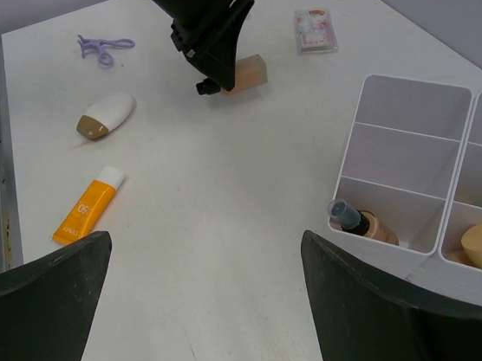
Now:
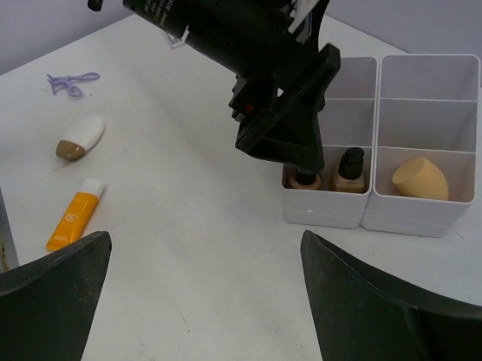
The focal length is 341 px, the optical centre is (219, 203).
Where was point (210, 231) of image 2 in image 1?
[234, 252]
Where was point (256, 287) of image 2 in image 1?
[277, 330]
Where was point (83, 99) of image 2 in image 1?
[114, 69]
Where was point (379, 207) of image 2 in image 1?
[439, 270]
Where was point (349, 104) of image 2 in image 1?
[427, 142]
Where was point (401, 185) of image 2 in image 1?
[473, 254]
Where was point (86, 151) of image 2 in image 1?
[109, 132]
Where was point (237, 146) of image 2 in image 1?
moved
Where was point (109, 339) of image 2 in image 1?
[108, 358]
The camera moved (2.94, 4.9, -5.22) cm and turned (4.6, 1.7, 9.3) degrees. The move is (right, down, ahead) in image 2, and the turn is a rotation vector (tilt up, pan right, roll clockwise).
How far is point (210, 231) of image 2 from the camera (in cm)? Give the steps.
Same point in image 1: (234, 252)
Lens distortion: small
With the camera's turn undone = (234, 252) rotated by (-4.6, -1.7, -9.3) degrees = (234, 278)
Disparity in y = 278 - 231 = 47 px
Pixels from centre = 278 - 203 = 75 px
Depth = (focal length * move down - pixels from centre * move ahead) / disparity = (341 * 4.9 - 75 * (-5.22)) / 47 = (1670.9 - (-391.5)) / 47 = 2062.4 / 47 = 43.9 cm
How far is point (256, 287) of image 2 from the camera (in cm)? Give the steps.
Same point in image 1: (277, 330)
Lens distortion: small
With the camera's turn undone = (277, 330) rotated by (-4.6, -1.7, -9.3) degrees = (291, 351)
Disparity in y = 351 - 287 = 64 px
Pixels from centre = 351 - 203 = 148 px
Depth = (focal length * move down - pixels from centre * move ahead) / disparity = (341 * 4.9 - 148 * (-5.22)) / 64 = (1670.9 - (-772.56)) / 64 = 2443.46 / 64 = 38.2 cm
